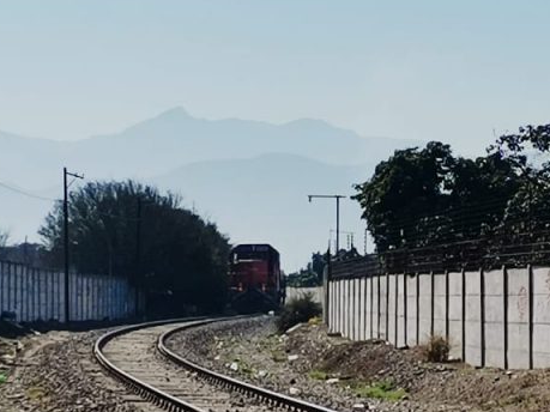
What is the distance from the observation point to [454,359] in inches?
1383

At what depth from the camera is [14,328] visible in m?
63.6

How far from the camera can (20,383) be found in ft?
113

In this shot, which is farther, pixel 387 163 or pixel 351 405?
pixel 387 163

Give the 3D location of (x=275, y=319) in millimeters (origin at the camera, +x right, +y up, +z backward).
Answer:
(-6, -5804, -74829)

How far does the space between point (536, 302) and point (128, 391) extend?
8653 mm

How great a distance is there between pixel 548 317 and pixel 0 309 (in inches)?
1770

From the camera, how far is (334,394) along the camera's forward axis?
31090 millimetres

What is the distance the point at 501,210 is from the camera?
54363mm

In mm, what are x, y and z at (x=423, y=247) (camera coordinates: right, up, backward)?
(4372, -1211, -42816)

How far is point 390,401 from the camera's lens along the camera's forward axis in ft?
96.9

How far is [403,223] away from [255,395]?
108ft

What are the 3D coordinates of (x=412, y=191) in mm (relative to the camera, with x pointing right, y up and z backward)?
(5901, 651, -62433)

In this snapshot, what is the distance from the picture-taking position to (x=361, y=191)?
219 feet

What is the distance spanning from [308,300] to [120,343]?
18.9 m

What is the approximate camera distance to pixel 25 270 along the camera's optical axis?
77248 millimetres

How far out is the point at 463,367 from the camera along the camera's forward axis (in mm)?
33337

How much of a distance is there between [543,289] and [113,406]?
30.0 feet

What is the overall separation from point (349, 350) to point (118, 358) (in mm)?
6643
